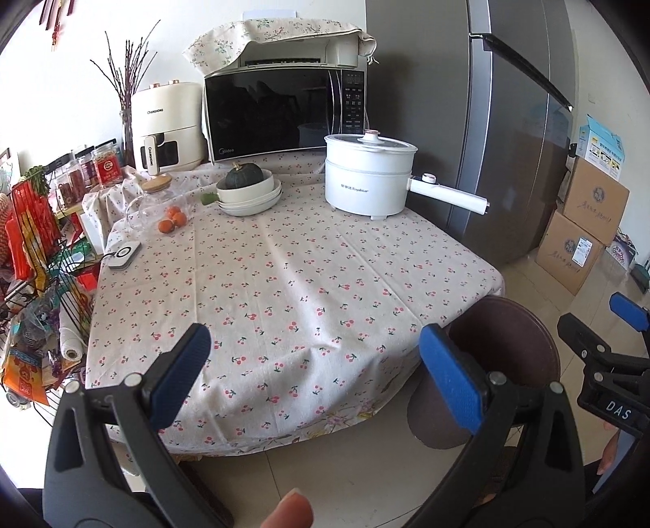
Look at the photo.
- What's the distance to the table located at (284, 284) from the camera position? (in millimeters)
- About 409 millimeters.
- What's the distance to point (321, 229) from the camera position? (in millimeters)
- About 540 millimeters.
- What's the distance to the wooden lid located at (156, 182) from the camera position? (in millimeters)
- About 503 millimeters.
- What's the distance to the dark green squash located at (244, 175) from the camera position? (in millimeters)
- About 574 millimeters.
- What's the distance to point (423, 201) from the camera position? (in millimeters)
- About 748 millimeters.
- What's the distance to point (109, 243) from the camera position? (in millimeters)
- About 509 millimeters.
